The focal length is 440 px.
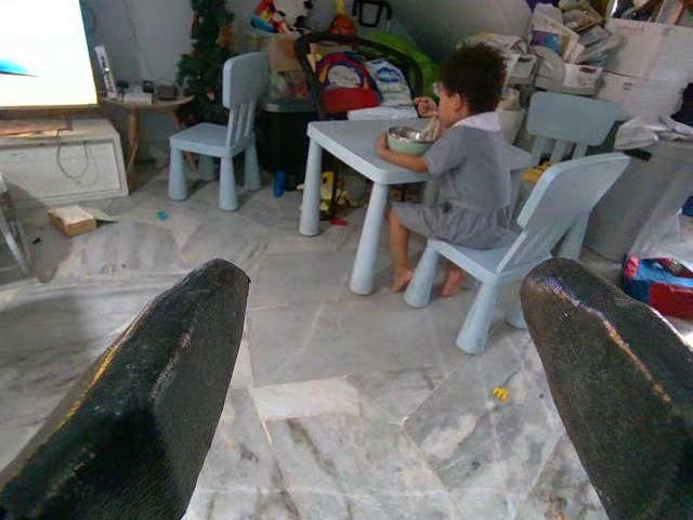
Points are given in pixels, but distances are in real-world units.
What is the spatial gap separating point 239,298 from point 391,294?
1407 millimetres

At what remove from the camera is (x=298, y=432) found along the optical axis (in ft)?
3.344

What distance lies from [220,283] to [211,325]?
1.0 cm

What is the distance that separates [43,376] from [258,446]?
22.07 inches

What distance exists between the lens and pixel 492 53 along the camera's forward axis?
114.2 centimetres

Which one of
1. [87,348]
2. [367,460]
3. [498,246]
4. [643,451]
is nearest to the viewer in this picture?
[643,451]

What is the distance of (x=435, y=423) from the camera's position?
1.091 m

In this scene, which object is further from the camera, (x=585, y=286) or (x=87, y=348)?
(x=87, y=348)

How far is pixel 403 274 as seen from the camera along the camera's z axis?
1.447 meters

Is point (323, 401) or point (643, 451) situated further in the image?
point (323, 401)

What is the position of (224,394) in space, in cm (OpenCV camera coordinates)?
(-2.6, 2.8, 9.1)

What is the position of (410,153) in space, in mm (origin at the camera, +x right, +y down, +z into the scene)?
(190, -317, 1311)

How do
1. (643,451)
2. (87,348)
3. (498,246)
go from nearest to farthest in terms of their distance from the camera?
(643,451)
(87,348)
(498,246)

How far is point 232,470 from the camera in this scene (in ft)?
3.047

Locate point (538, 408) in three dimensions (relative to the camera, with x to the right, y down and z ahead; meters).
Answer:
(0.515, 0.405, 1.173)

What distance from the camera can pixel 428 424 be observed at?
3.559 ft

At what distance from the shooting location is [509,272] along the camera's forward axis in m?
1.217

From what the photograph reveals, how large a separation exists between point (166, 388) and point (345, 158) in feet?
4.521

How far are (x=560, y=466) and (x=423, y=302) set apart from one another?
0.594 m

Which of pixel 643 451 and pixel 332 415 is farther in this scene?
pixel 332 415

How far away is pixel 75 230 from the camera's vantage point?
1522 mm

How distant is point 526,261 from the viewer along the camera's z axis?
49.17 inches

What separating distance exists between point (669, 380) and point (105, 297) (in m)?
1.462
